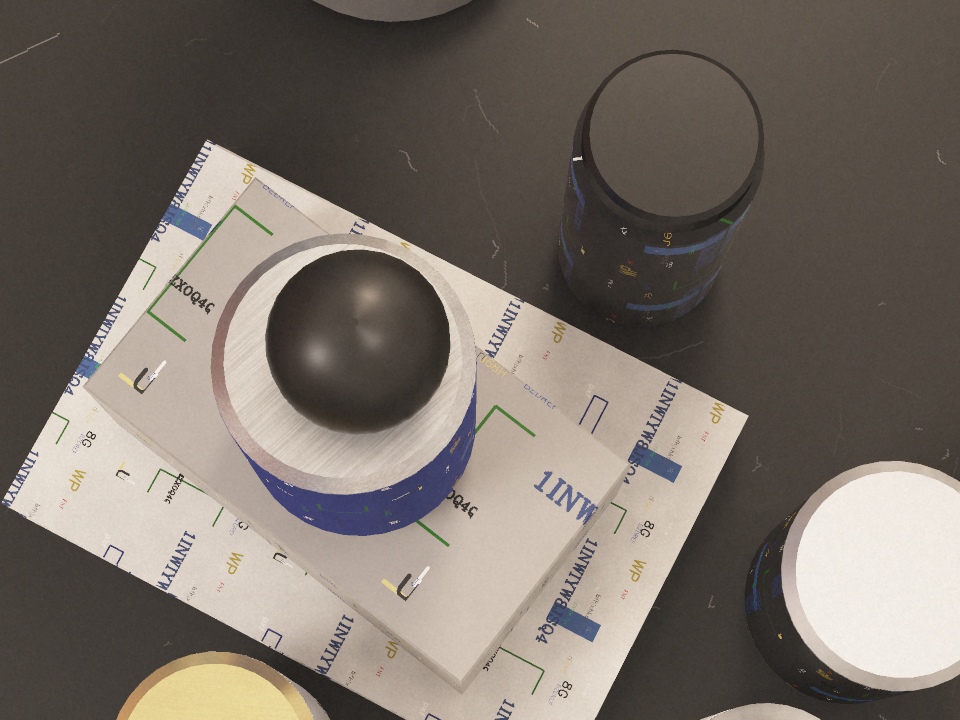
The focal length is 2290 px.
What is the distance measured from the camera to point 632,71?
71.7 centimetres

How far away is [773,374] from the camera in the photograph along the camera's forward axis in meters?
0.86

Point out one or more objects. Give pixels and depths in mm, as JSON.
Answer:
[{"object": "jar", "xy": [658, 186], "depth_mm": 711}]

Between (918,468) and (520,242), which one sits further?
(520,242)

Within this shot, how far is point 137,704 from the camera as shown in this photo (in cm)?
71.1

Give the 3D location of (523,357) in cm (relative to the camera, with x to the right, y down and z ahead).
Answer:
(1.6, -0.1, 82.3)

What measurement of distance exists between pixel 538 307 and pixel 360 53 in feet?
0.40

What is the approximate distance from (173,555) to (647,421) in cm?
17.5

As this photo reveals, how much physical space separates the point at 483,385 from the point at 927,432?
0.20 m

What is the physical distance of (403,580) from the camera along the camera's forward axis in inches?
28.83

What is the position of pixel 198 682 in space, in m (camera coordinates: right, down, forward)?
(-0.088, 0.100, 0.712)

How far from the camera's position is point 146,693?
2.335 ft

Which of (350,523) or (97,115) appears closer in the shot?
(350,523)

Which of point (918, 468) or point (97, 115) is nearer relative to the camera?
point (918, 468)

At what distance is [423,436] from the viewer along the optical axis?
0.63 m

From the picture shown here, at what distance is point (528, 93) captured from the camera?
2.873ft

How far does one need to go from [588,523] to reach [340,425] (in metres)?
0.18

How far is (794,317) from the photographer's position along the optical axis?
0.86 metres
